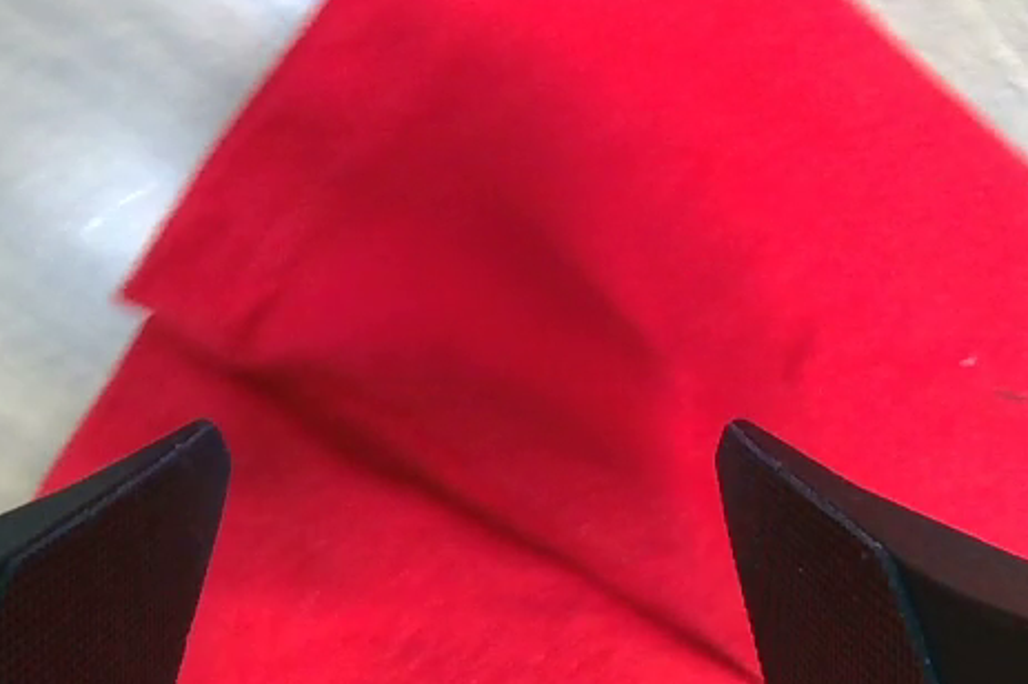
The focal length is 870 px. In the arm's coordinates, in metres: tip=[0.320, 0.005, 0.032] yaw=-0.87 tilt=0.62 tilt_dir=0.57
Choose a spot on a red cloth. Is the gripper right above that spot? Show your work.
Red cloth: at (589, 189)
Spot straight below the gripper: (461, 410)
Offset right in the picture ~ 0.024 m
Offset up in the picture ~ 0.041 m
Picture right, in the arm's axes = (cos(yaw), sin(yaw)) = (cos(-0.87), sin(-0.87)) = (0.645, -0.764)
Picture up, in the arm's axes = (-sin(yaw), cos(yaw)) = (0.764, 0.645)
Move = offset right * picture right + offset up * picture up = 0.024 * (0.645, -0.764) + 0.041 * (0.764, 0.645) = (0.047, 0.008) m
New position = tip + move = (0.320, 0.005) + (0.047, 0.008) = (0.367, 0.013) m
Distance to move = sqrt(0.047**2 + 0.008**2) = 0.048 m
Lined up (within 0.02 m)? 0.048 >= 0.02, so no
